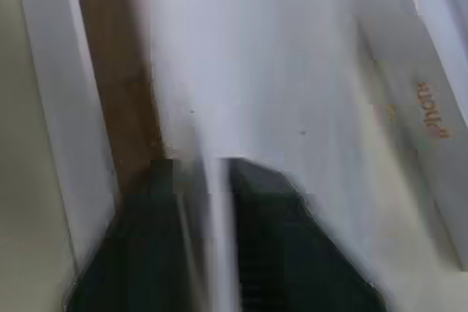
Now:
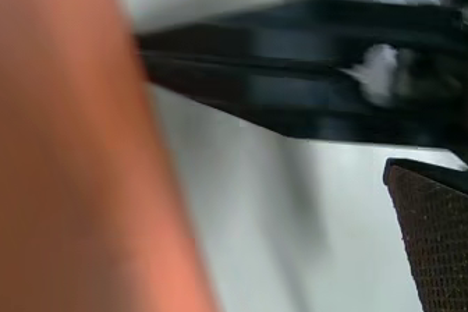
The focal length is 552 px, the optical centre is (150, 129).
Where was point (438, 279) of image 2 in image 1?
on the gripper
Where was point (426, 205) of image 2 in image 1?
on the gripper
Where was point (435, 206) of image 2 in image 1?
on the gripper
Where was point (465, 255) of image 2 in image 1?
on the gripper
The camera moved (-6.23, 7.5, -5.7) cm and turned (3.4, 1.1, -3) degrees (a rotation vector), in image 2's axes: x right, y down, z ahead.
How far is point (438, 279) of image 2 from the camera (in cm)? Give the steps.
Match in image 1: it moves with the camera, so can't triangulate
Depth ≈ 8.4 cm
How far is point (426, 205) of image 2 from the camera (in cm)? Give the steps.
Match in image 1: it moves with the camera, so can't triangulate
Depth ≈ 8.8 cm
